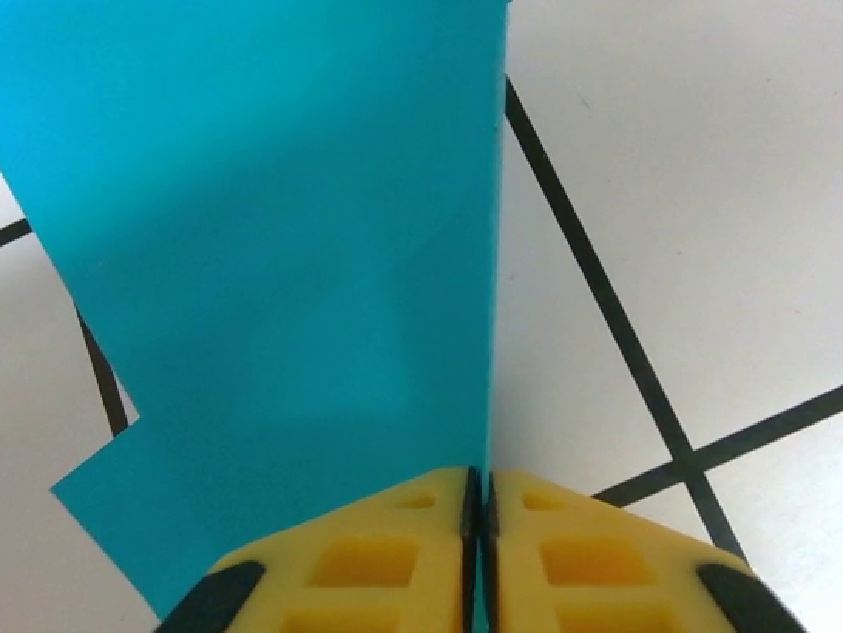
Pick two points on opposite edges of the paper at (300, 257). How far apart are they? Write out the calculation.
Actual span ≈ 9.5 cm
Edges: (51, 257), (493, 257)
Apparent span = 493 - 51 = 442 px
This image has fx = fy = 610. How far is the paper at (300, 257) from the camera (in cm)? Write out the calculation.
Distance from the camera = focal length · actual span / apparent span = 610 · 9.5 / 442 = 13.1 cm
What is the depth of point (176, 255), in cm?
12.6
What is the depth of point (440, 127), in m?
0.124
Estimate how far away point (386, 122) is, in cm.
12.5
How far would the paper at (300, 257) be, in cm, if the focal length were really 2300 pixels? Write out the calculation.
Distance from the camera = focal length · actual span / apparent span = 2300 · 9.5 / 442 = 49.4 cm
